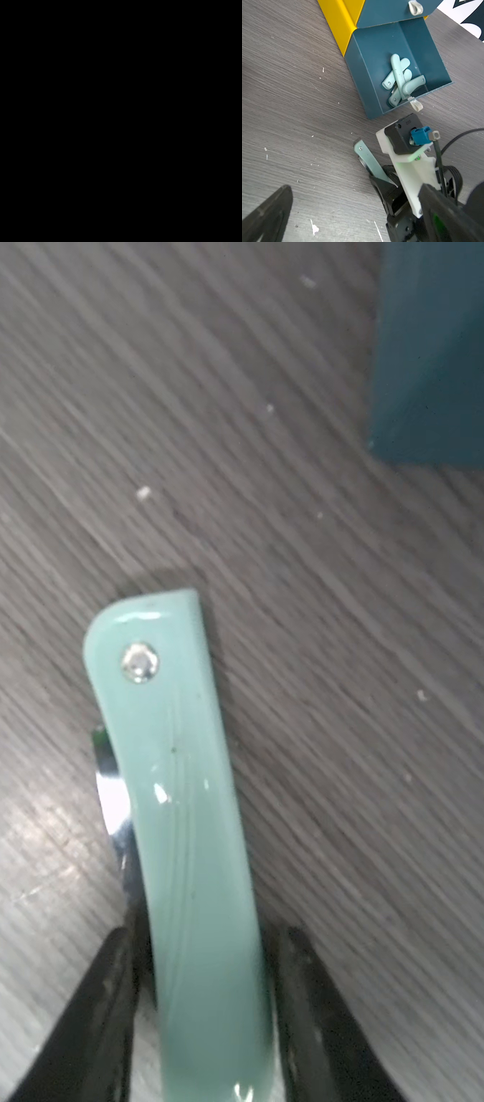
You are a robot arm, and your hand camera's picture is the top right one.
Q: From the jaws, how far left or right is the blue connector seen at column 420, row 136?
A: My estimate is 6.7 cm right.
Q: Looking through the wrist camera, do I go up or down to face the blue connector seen at column 420, row 136 head-on?
A: Up, in the camera frame.
Q: Distance from the jaw tips to the blue connector seen at column 420, row 136 along the approach axis?
A: That'd be 4.9 cm.
